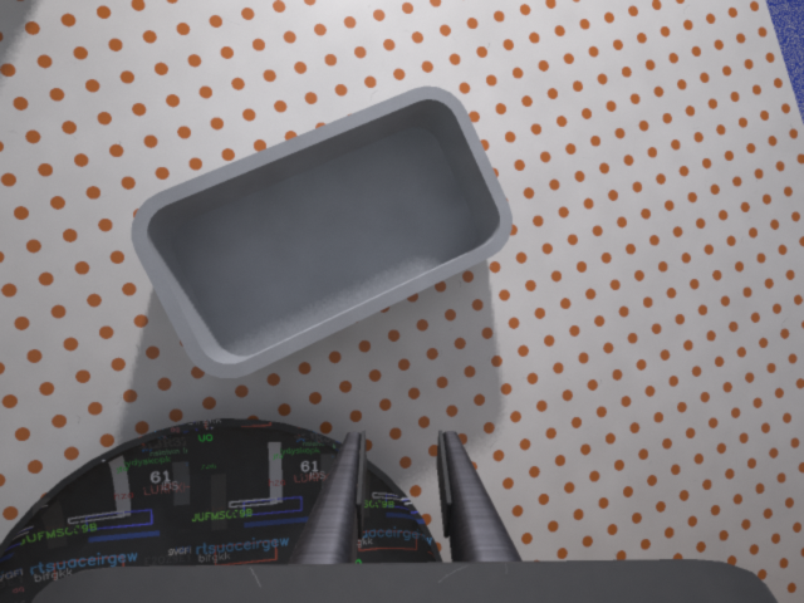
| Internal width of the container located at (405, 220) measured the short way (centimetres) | 8.1 cm |
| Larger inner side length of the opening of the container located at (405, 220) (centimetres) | 16.2 cm |
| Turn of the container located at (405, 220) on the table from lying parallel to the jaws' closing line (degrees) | 26 deg |
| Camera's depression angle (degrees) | 80 deg |
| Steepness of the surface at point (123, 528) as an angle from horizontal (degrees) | 0 deg |
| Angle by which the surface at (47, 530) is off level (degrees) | 25 deg |
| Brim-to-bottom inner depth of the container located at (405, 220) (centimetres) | 3.7 cm |
